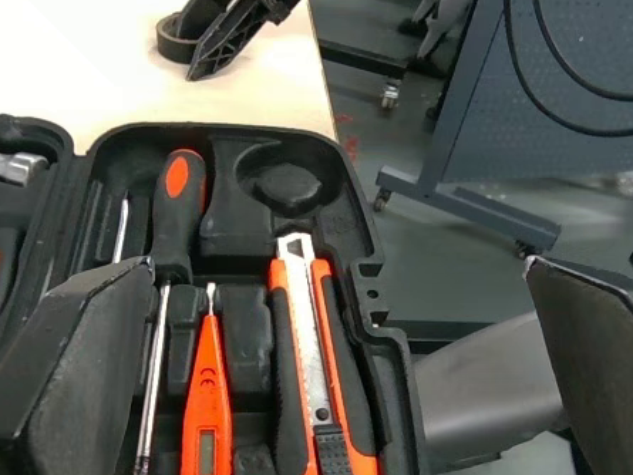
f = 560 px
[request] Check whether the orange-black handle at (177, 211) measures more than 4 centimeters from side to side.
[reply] nope
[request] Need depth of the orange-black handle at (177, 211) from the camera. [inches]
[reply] 10.8
